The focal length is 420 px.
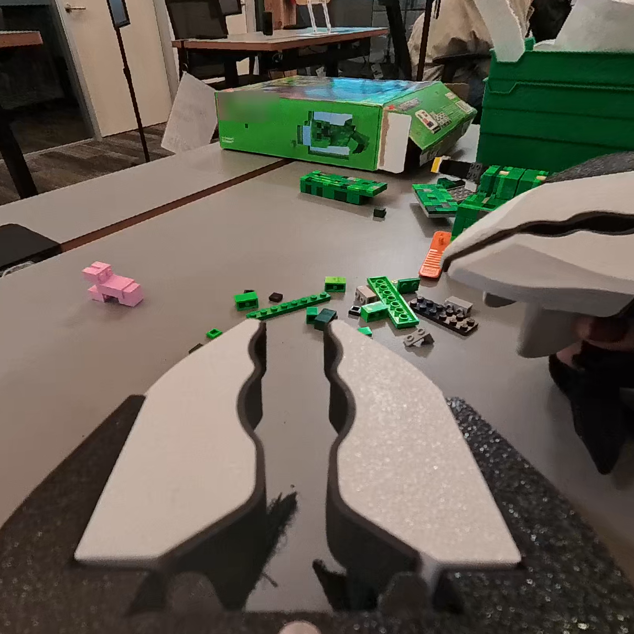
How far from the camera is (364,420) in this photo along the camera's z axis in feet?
0.29

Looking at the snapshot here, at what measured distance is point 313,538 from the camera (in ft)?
0.55

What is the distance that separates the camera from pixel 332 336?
4.68 inches

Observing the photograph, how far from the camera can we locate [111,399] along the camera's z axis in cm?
23.1

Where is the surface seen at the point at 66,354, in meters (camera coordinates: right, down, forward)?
(-0.162, 0.026, 0.263)

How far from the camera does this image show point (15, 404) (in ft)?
0.74

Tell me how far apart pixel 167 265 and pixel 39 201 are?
252 mm

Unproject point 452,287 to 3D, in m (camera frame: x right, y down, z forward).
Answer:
(0.103, -0.020, 0.335)

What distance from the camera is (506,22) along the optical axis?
1.463ft

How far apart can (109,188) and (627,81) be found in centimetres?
55.9

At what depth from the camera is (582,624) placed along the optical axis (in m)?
0.05

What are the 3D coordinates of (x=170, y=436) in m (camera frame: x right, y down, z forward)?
(-0.029, 0.024, 0.080)

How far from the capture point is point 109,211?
18.50 inches

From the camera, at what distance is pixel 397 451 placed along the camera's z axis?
0.08 m
